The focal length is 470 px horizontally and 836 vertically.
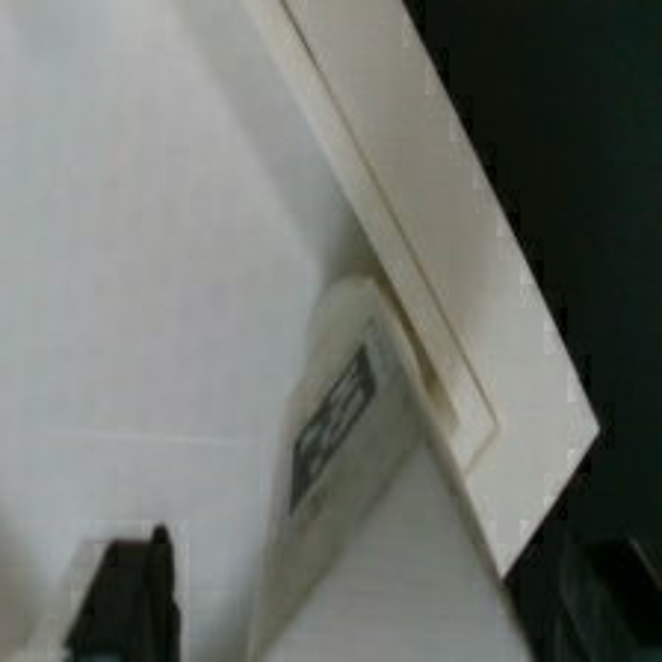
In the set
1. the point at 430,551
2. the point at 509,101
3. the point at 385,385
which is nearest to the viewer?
the point at 430,551

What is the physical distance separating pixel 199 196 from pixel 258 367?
1.37 inches

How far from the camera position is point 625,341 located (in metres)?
0.154

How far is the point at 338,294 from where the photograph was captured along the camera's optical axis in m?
0.142

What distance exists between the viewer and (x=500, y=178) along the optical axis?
0.146m

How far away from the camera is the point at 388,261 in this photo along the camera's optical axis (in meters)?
0.121

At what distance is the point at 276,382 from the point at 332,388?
51 mm

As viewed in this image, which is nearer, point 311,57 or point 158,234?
point 311,57

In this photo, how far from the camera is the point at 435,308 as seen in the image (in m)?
0.123

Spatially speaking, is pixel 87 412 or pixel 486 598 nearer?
pixel 486 598

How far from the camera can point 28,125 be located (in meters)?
0.137

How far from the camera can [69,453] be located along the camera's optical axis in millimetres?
151

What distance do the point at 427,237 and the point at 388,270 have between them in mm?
11

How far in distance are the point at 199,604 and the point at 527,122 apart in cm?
13.9

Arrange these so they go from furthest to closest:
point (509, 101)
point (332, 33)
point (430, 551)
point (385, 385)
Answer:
point (509, 101) → point (332, 33) → point (385, 385) → point (430, 551)

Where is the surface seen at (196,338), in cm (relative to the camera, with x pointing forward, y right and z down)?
(14.7, -4.4, 0.2)

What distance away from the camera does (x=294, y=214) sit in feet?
0.469

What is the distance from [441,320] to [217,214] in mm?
69

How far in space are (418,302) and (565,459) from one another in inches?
1.91

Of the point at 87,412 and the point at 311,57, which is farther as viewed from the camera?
the point at 87,412

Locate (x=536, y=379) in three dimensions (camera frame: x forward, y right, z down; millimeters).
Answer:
(126, 54, 8)

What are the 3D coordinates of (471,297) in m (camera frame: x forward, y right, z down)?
(0.123, 0.036, -0.004)

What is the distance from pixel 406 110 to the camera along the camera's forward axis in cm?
11.6
